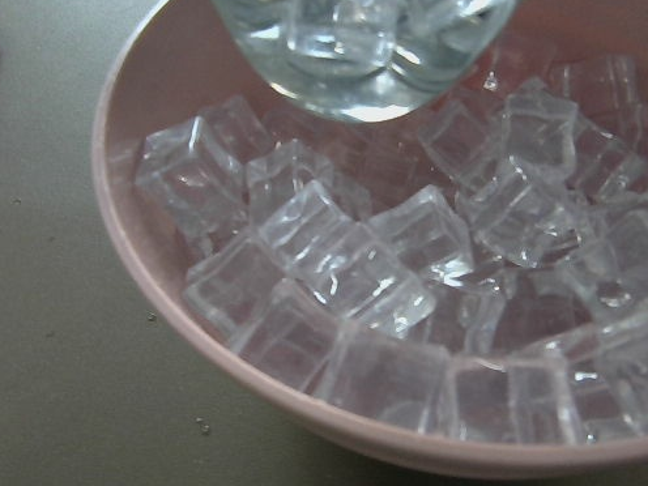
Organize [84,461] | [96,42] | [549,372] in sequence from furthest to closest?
[96,42], [84,461], [549,372]

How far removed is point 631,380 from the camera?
0.457ft

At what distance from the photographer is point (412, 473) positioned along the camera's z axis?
19.5cm

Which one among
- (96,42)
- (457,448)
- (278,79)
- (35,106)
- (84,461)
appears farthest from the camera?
(96,42)

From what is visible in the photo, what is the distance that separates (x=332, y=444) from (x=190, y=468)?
0.05 m

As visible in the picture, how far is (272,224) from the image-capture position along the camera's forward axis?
17.8cm

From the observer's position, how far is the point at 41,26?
0.36 metres

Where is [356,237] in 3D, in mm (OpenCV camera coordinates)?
(10, -2, 183)

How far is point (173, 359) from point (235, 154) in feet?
0.27

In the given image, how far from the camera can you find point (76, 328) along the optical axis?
238 millimetres

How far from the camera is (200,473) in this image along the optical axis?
0.661 ft

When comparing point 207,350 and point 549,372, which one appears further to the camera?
point 549,372

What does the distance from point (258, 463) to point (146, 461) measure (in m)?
0.04

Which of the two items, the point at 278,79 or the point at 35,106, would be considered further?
the point at 35,106

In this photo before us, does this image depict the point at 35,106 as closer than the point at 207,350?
No

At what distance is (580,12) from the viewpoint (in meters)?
0.22

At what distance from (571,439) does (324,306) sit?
72mm

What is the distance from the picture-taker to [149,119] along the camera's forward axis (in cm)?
18.2

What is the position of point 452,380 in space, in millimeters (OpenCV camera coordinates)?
(31, 33, 145)

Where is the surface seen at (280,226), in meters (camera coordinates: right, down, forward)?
(-0.013, -0.005, 0.178)

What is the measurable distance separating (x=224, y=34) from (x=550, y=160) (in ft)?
0.39

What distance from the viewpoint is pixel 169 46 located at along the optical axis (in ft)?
0.62

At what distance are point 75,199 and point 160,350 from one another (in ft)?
0.30
